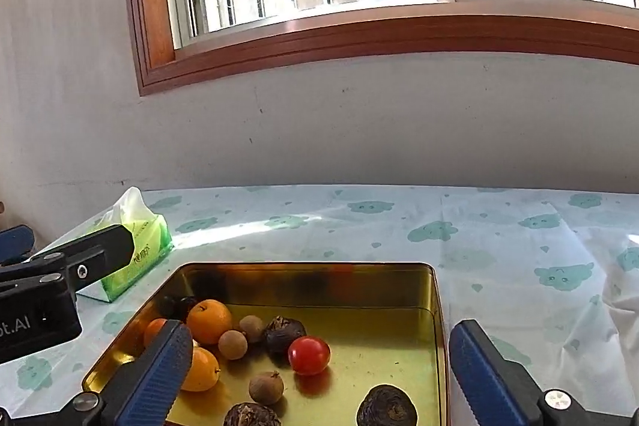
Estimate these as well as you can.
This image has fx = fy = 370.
How wide is the red tomato near (307, 354), so I know how far to open the claw in centimetres? Tell me briefly. -> In reality, the red tomato near (307, 354) is 3.0 cm wide.
I want to know how far the red tomato near (307, 354) is from the camera. Give it in centimetres. Tell me briefly. -> The red tomato near (307, 354) has a depth from the camera of 25.4 cm.
